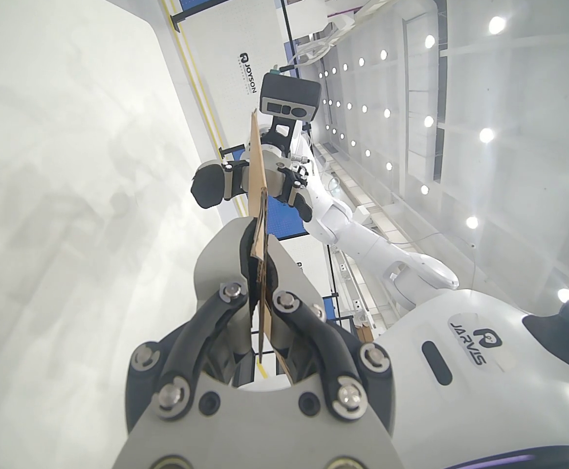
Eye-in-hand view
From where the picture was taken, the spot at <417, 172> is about 5.18 m away.
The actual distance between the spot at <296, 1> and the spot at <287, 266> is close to 6.08 m.
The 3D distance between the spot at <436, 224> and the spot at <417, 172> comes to 1.17 m.
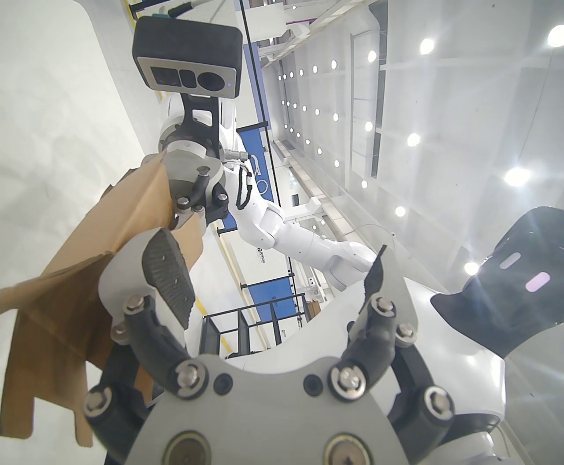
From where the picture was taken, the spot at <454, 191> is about 3.18 m away.
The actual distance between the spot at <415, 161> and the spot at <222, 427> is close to 4.71 m.
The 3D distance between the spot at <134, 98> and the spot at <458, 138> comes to 4.13 m.
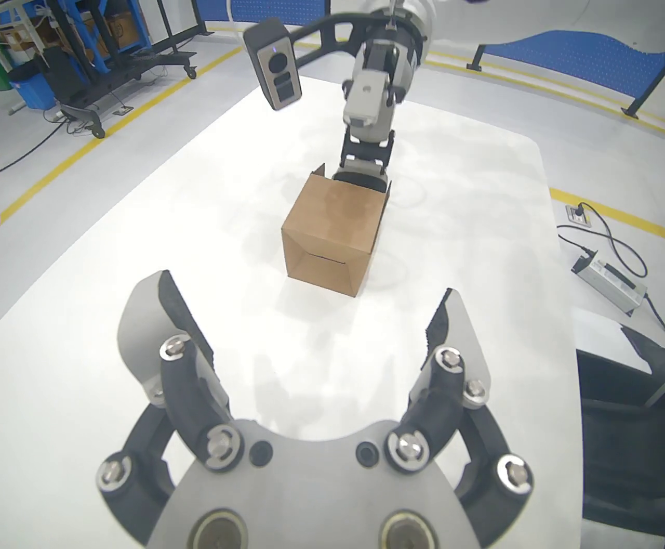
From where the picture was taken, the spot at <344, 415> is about 0.21 m away.
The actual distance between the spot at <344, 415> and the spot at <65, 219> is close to 1.65 m.
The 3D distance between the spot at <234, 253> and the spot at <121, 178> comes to 1.51 m.
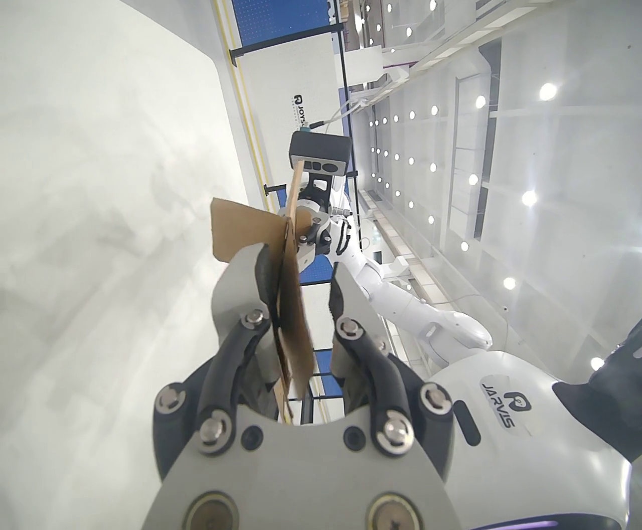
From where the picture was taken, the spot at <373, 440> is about 0.05 m away.
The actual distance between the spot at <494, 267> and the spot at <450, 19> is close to 4.35 m.
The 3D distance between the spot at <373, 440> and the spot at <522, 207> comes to 4.86 m.
